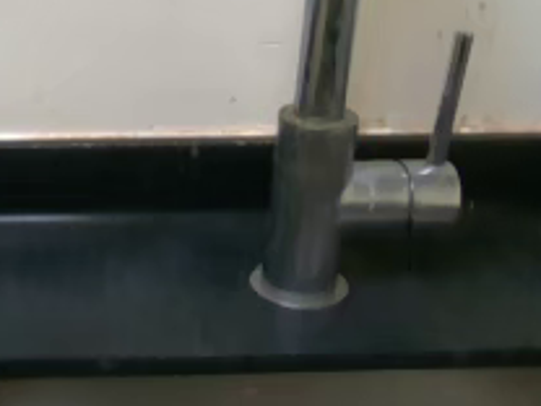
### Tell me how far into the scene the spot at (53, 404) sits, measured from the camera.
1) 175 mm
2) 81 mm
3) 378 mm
3)

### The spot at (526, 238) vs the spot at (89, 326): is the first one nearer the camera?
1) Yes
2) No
2)

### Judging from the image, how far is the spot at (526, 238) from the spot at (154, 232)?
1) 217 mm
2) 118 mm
1)

